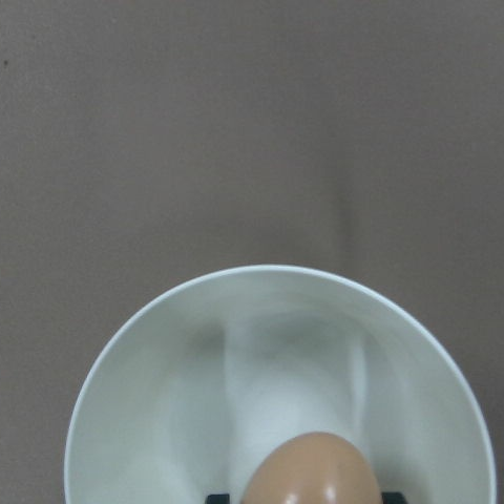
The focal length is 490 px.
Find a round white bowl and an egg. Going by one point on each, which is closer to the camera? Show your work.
Round white bowl: at (250, 357), depth ≈ 17.7 cm
Egg: at (317, 467), depth ≈ 15.4 cm
Depths: 15.4 < 17.7
Closer to the camera: egg
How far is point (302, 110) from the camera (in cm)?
18.5
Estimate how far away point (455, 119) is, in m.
0.179
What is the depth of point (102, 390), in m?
0.158
